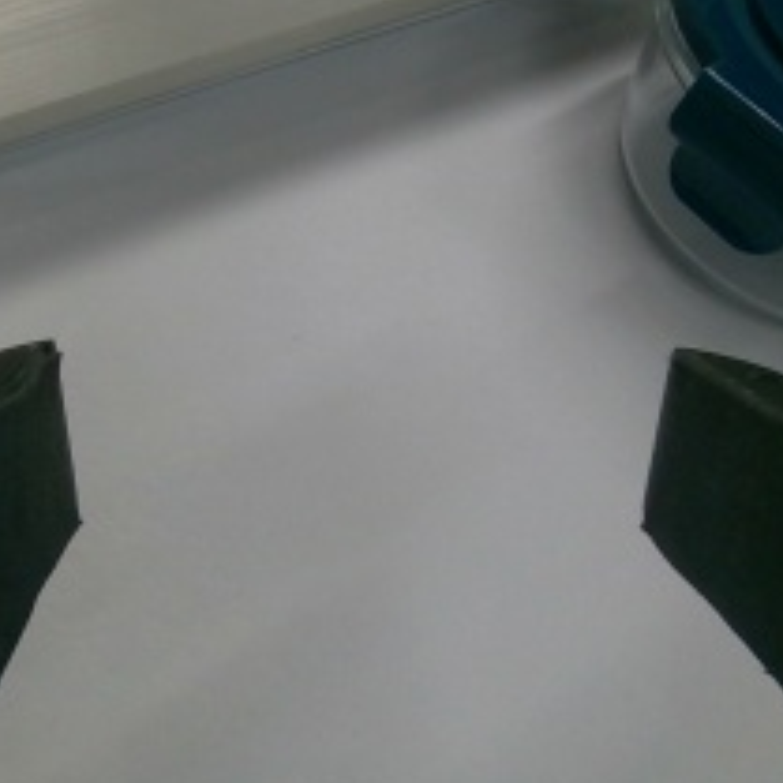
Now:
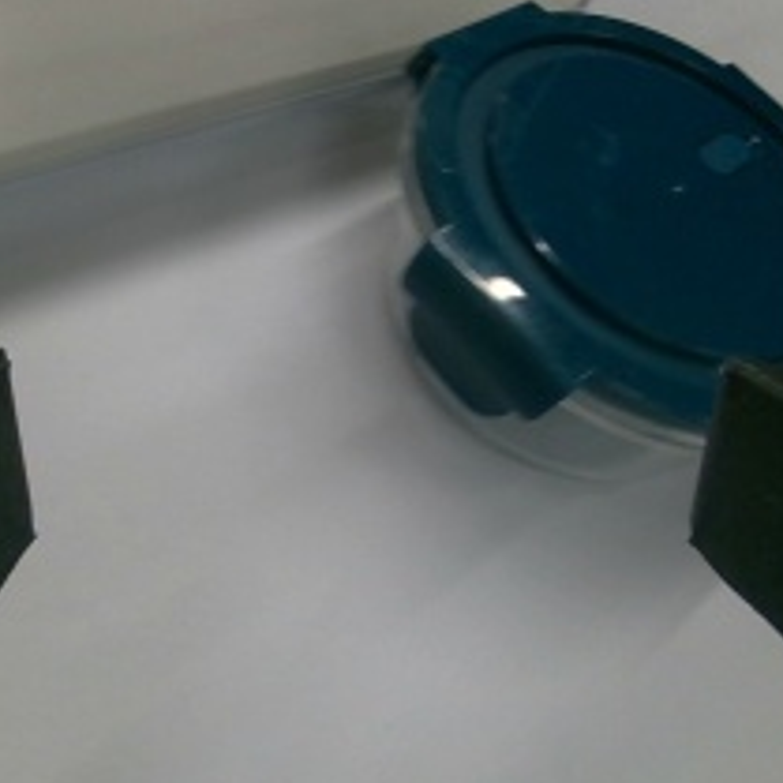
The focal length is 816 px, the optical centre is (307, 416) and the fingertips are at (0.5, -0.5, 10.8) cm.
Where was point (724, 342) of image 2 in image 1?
out of view
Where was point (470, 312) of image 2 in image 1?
[749, 139]
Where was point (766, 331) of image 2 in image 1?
out of view
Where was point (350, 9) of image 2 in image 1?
out of view
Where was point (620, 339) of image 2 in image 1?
out of view
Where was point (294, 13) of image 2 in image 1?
out of view
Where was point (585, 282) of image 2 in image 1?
out of view
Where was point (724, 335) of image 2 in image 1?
out of view
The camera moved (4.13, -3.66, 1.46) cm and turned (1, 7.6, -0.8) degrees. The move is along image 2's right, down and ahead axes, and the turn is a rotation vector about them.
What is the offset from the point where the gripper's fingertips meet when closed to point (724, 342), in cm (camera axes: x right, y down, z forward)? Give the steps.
In image 1: out of view, so can't triangulate
Estimated depth: about 20.0 cm
Right of the camera = (x - centre x) * depth / focal length = (724 - 307) * 20.0 / 816 = 10.2 cm
Down from the camera = (y - centre y) * depth / focal length = (342 - 416) * 20.0 / 816 = -1.8 cm
Offset = (right, down, depth) - fingertips = (10.2, -1.8, 20.0) - (0.5, -0.5, 10.8) = (9.7, -1.3, 9.2) cm
Between the fingers? no
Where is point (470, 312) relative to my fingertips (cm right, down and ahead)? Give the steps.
In image 1: (749, 139)
Lens distortion: small
With the camera's turn undone = (749, 139) rotated by (-1, -7.6, 0.8) degrees = (619, 176)
Shift in x = 619 - 470 = 149 px
Pixels from centre = 619 - 307 = 312 px
Depth = (focal length * move right - pixels from centre * move ahead) / shift = (816 * 4.13 - 312 * 1.46) / 149 = (3370.08 - 455.52) / 149 = 2914.56 / 149 = 19.6 cm
Right of the camera = (x - centre x) * depth / focal length = (470 - 307) * 19.6 / 816 = 3.9 cm
Down from the camera = (y - centre y) * depth / focal length = (312 - 416) * 19.6 / 816 = -2.5 cm
Offset = (right, down, depth) - fingertips = (3.9, -2.5, 19.6) - (0.5, -0.5, 10.8) = (3.4, -2.0, 8.8) cm
Between the fingers? no
